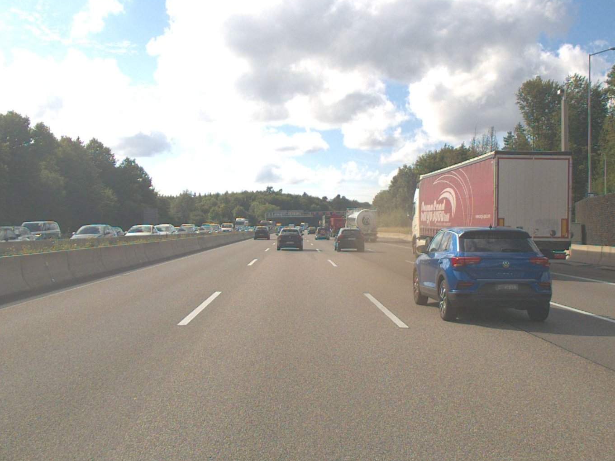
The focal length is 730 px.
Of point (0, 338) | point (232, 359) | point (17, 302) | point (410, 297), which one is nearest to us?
point (232, 359)

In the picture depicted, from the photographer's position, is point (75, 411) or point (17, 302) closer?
point (75, 411)

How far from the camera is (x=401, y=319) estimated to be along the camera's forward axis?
1235 cm

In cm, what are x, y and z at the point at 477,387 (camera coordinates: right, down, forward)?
(167, 147, 718)

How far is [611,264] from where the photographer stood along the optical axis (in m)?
29.7

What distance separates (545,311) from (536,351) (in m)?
1.61

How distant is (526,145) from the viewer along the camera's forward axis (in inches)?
895

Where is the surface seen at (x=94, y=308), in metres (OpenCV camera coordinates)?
(-3.89, 1.37, 13.37)

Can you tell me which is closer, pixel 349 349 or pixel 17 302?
pixel 349 349

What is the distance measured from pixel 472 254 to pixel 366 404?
5.14 m

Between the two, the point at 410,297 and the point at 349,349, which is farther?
the point at 410,297

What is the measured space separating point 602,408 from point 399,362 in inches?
104

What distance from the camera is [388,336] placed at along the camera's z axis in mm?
10445

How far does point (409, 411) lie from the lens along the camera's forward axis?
6165 millimetres

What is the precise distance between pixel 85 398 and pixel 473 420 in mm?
3380

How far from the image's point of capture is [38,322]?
1160cm

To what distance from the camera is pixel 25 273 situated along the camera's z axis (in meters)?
16.8

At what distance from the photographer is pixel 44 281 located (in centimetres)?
1782

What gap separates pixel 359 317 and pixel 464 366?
14.4ft

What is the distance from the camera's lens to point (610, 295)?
55.4ft

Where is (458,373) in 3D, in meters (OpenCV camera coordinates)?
(1.62, 1.46, 7.86)

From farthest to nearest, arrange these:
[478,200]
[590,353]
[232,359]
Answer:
[478,200], [590,353], [232,359]

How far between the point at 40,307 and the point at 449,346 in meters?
8.02
